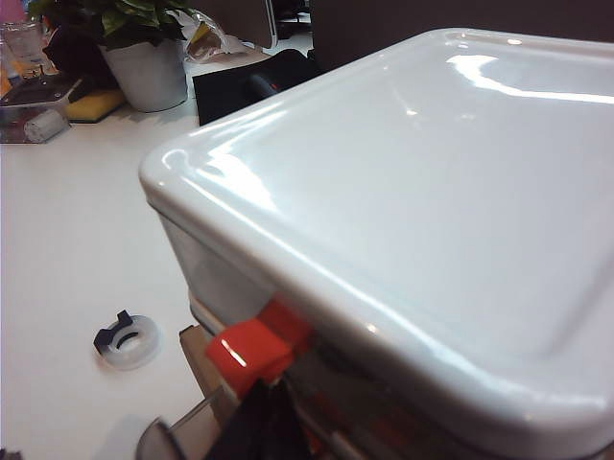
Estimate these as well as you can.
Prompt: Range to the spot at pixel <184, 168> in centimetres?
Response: 13.1cm.

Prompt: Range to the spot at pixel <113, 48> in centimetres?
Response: 76.7cm.

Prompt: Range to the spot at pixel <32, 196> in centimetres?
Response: 65.3cm.

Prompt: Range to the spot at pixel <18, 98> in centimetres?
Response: 90.8cm.

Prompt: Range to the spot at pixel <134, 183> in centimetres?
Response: 65.0cm.

